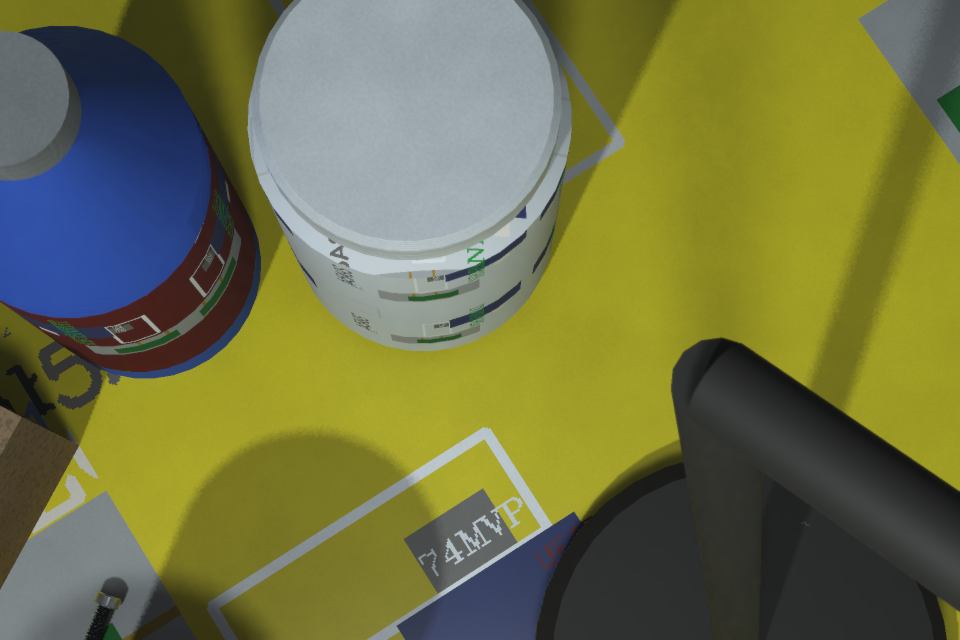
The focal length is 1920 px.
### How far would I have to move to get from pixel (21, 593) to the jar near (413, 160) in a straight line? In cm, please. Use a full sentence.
The Euclidean distance from pixel (21, 593) to the jar near (413, 160) measures 21.3 centimetres.

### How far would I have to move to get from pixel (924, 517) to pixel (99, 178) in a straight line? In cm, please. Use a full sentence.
The Euclidean distance from pixel (924, 517) to pixel (99, 178) measures 26.1 centimetres.

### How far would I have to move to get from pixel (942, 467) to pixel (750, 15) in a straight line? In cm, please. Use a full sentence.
The Euclidean distance from pixel (942, 467) to pixel (750, 15) measures 15.4 centimetres.

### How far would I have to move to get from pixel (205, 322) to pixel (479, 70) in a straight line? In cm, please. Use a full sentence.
The Euclidean distance from pixel (205, 322) to pixel (479, 70) measures 13.4 centimetres.

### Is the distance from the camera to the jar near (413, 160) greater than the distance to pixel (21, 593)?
no

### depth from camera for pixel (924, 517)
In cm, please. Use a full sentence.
The camera sees pixel (924, 517) at a depth of 22.5 centimetres.

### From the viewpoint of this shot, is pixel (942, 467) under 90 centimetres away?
yes

